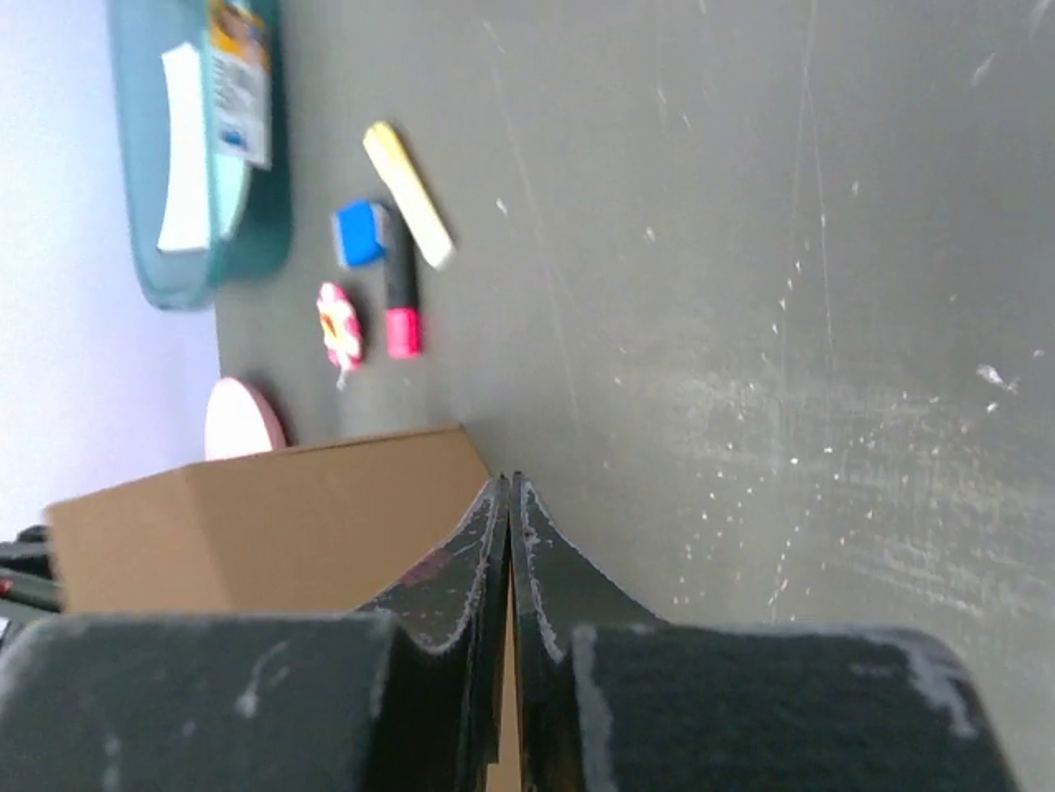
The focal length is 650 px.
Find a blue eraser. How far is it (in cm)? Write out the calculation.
Location: (360, 223)
Opposite edges: (361, 202), (361, 266)
Span in the image = 266 - 202 = 64 px
Actual span ≈ 4.7 cm
Distance from the camera = focal length × actual span / span in the image = 650 × 4.7 / 64 = 47.7 cm
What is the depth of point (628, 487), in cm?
34.8
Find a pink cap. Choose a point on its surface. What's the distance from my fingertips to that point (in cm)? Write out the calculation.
Where the fingertips would meet: at (511, 489), depth ≈ 14.9 cm
Pink cap: at (401, 320), depth ≈ 46.2 cm
Forward = object depth - fingertip depth = 46.2 - 14.9 = 31.3 cm
Right of the fingertips ≈ -8.6 cm
Down from the fingertips ≈ -7.8 cm
Straight-line distance = √(forward² + right² + down²) = √(31.3² + (-8.6)² + (-7.8)²) = 33.4 cm
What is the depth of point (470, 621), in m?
0.073
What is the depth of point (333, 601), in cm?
32.9
